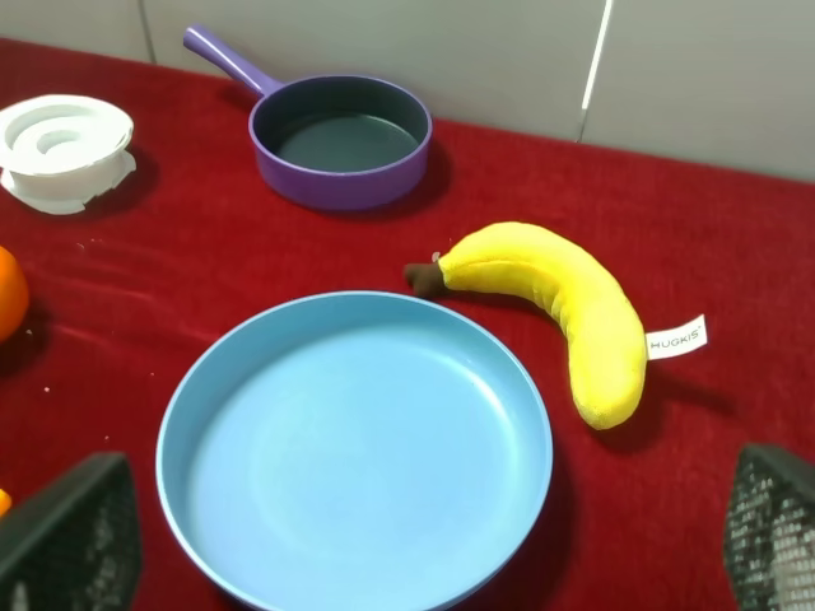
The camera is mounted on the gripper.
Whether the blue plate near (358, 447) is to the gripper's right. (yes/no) No.
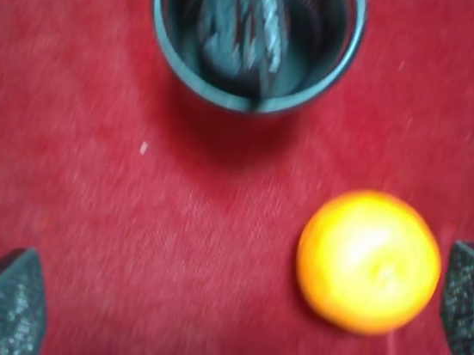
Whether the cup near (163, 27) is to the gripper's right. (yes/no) No.
